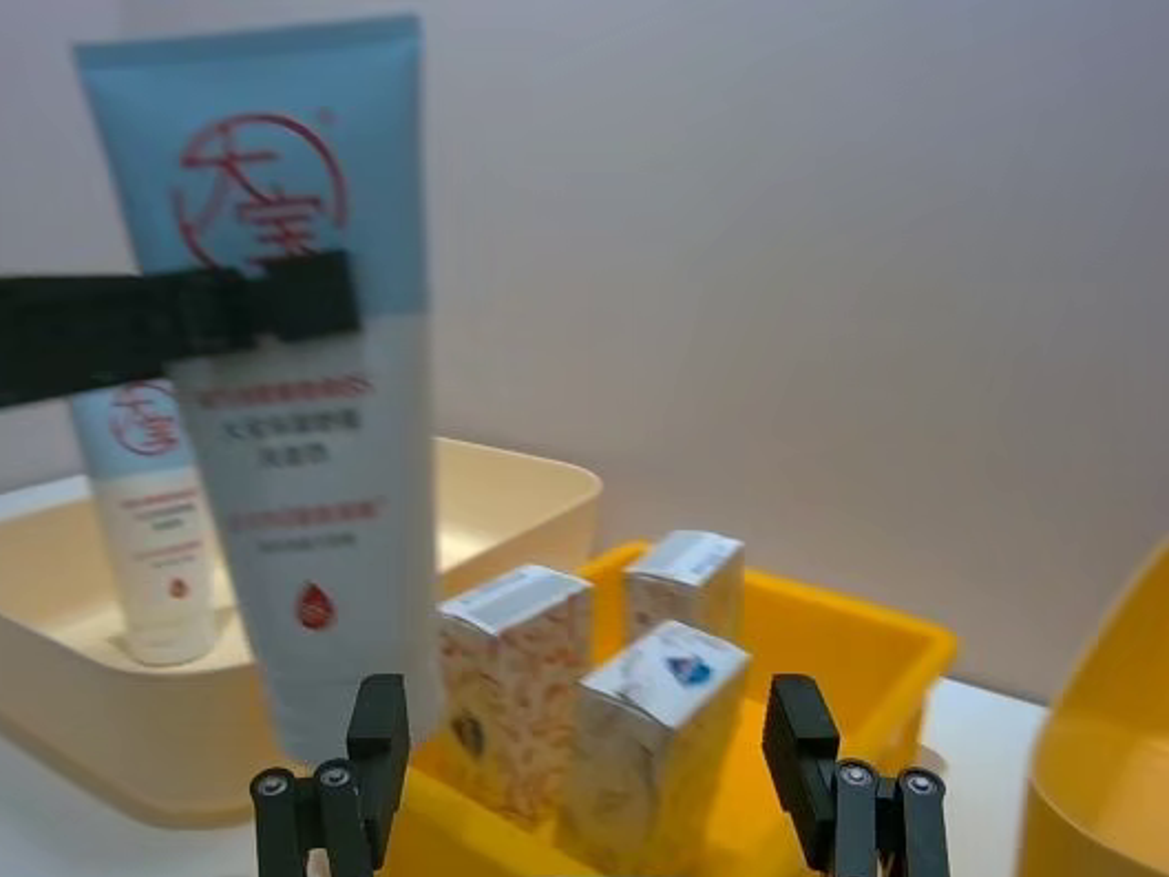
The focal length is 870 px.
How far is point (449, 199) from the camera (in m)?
0.613
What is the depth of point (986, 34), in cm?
40.3
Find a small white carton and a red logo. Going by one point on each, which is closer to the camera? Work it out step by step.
Small white carton: pixel (657, 712), depth ≈ 27.1 cm
Red logo: pixel (259, 193), depth ≈ 19.0 cm
Comparison: 19.0 < 27.1
Closer to the camera: red logo
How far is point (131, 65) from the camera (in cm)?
18.6
